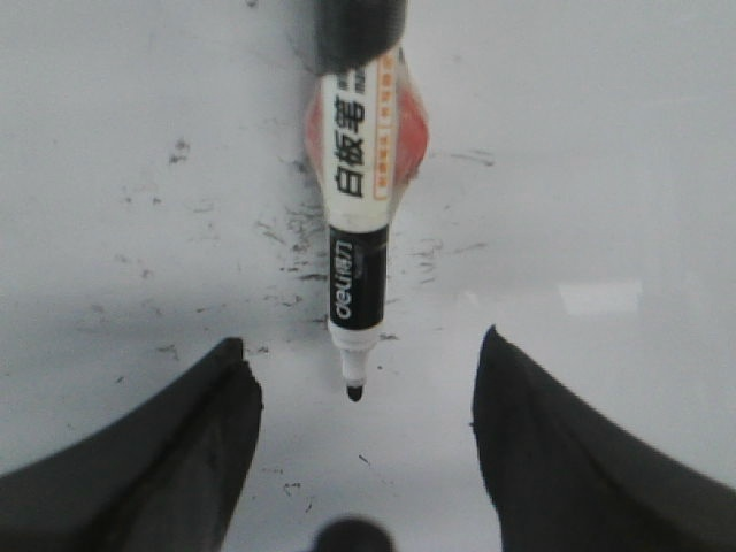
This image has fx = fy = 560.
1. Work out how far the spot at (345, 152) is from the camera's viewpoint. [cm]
11.8cm or so.
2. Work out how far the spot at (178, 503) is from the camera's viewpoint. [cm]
8.0cm or so.
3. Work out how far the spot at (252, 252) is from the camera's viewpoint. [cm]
16.1cm or so.
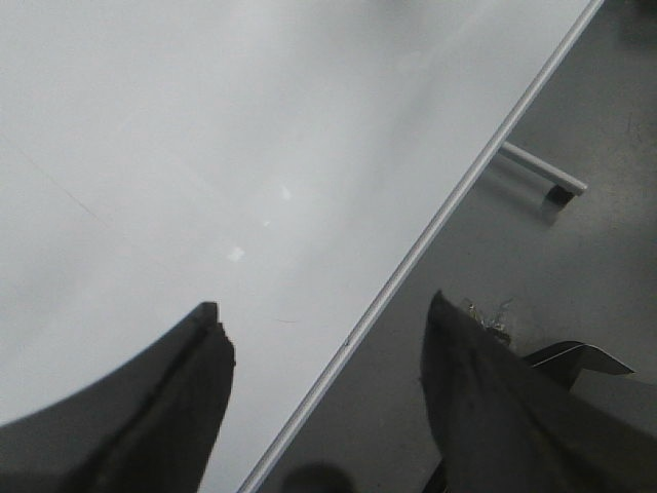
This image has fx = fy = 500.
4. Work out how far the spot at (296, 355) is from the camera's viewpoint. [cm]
41.0cm or so.
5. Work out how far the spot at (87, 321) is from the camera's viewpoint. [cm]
29.3cm or so.
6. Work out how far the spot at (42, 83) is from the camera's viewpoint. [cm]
25.1cm or so.
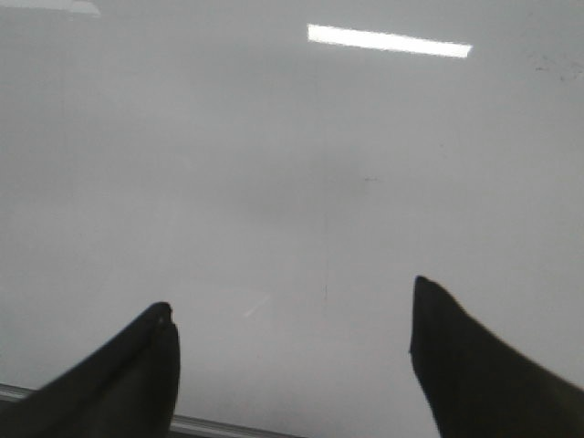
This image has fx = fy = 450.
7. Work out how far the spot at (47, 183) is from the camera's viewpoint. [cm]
35.9cm or so.
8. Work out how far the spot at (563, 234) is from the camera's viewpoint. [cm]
32.3cm or so.
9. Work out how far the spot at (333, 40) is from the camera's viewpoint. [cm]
29.8cm or so.
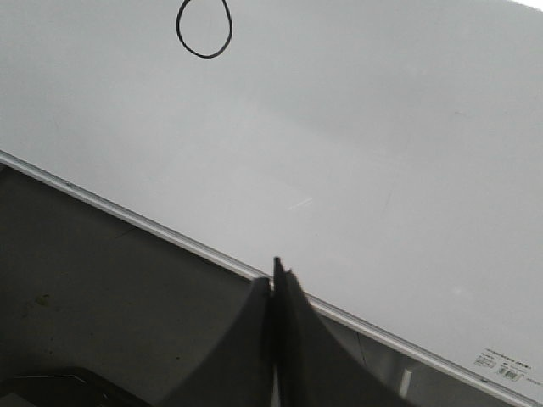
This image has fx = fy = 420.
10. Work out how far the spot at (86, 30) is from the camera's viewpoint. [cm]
42.7cm or so.
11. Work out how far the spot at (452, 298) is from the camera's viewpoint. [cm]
42.0cm or so.
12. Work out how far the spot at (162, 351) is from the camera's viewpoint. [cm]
112.2cm or so.
